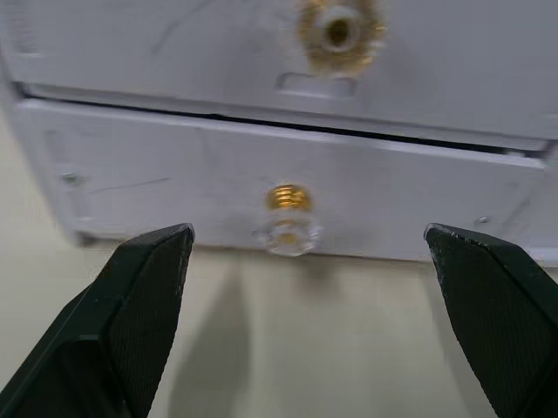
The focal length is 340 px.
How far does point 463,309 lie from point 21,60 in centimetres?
12.1

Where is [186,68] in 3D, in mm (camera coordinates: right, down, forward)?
(-22, -33, 82)

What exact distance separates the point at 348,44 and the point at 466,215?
74mm

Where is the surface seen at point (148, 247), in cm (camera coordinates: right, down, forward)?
(-2.8, 0.9, 7.4)

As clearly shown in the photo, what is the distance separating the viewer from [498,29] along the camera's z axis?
0.076 metres

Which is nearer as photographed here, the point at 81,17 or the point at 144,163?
the point at 81,17

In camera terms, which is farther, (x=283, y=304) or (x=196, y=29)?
(x=283, y=304)

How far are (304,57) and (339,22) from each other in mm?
11

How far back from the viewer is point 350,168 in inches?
4.03

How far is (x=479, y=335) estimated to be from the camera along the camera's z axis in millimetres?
74

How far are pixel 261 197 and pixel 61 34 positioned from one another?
6.6 centimetres

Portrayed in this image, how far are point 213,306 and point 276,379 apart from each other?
0.104 ft

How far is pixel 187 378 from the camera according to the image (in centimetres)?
10.0

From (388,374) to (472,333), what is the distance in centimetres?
3.6

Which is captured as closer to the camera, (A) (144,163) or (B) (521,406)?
(B) (521,406)

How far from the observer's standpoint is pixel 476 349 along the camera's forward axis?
0.248 ft

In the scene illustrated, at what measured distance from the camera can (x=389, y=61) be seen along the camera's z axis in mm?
79

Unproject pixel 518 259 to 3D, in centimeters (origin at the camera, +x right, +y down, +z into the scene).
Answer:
(5.0, 1.1, 7.0)

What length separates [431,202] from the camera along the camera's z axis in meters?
0.112

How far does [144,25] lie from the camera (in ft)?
0.249

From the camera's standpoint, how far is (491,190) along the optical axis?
0.109 meters
